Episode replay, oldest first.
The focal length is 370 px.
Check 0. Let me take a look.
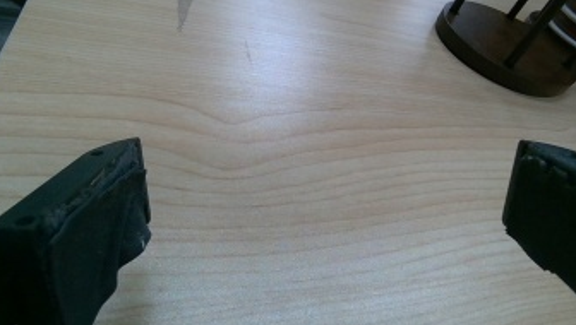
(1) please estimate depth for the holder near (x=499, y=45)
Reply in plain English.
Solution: The distance between the lens and the holder near (x=499, y=45) is 10.4 in.
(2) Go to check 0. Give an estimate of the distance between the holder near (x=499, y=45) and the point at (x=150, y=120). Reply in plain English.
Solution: distance from the holder near (x=499, y=45) to the point at (x=150, y=120) is roughly 9.8 in
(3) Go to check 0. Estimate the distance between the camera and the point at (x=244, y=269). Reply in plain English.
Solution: The point at (x=244, y=269) sits 4.8 in from the camera.
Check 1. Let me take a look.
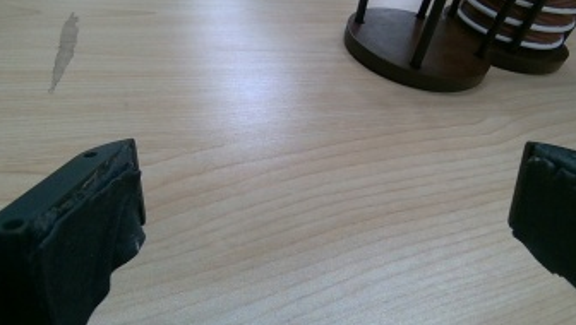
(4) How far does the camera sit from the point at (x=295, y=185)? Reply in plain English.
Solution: Relative to the camera, the point at (x=295, y=185) sits at a depth of 6.6 in.
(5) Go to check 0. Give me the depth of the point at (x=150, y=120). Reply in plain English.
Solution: The depth of the point at (x=150, y=120) is 5.9 in.
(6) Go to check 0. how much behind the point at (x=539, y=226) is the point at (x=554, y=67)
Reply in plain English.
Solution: From the camera, the point at (x=554, y=67) is more distant than the point at (x=539, y=226) by 7.3 in.
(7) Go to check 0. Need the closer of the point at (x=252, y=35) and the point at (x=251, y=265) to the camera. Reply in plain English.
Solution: Of the point at (x=252, y=35) and the point at (x=251, y=265), the lower depth value goes to the point at (x=251, y=265).
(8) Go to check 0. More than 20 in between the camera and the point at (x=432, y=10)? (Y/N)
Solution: N
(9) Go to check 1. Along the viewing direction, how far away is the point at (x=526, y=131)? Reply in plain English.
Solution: The depth of the point at (x=526, y=131) is 9.0 in.
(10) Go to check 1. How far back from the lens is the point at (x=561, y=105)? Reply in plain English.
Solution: The estimated depth of the point at (x=561, y=105) from the camera is 10.2 in.
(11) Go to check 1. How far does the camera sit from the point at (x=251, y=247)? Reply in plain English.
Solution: The point at (x=251, y=247) appears at a camera distance of 5.6 in.
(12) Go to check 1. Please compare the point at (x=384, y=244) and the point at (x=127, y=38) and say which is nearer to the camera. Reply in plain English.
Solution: Comparing how far the point at (x=384, y=244) and the point at (x=127, y=38) are from the camera, the nearer is the point at (x=384, y=244).
